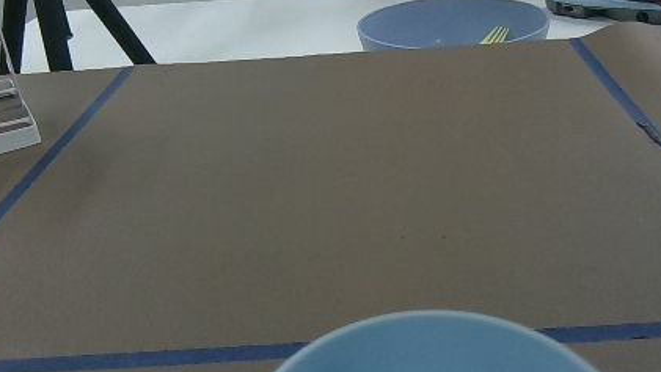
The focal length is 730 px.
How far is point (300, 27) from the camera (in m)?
1.10
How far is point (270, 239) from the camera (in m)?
0.39
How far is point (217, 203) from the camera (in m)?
0.43
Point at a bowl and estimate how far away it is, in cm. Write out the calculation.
Location: (451, 19)
Edge pixels: (357, 27), (546, 13)
Apparent size = sqrt((546 - 357)^2 + (27 - 13)^2) = 190 px
True size: about 19.7 cm
Distance = focal length * true size / apparent size = 730 * 19.7 / 190 = 75.7 cm
